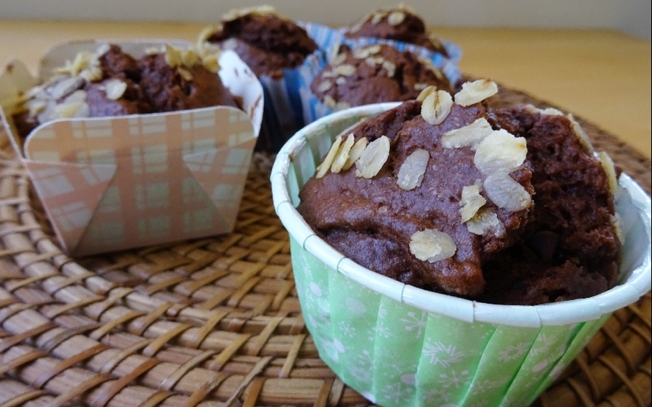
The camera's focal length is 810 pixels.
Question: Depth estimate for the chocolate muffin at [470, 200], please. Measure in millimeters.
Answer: It's roughly 140 mm from the lens.

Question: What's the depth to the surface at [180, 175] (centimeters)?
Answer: 19.4 cm, roughly.

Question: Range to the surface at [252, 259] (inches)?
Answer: Roughly 7.9 in from the viewpoint.

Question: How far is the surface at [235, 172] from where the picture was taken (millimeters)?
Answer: Its depth is about 202 mm.

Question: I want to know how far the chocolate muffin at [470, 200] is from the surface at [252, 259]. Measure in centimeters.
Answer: About 7.7 cm apart.

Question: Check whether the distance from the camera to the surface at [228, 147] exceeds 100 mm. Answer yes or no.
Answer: yes

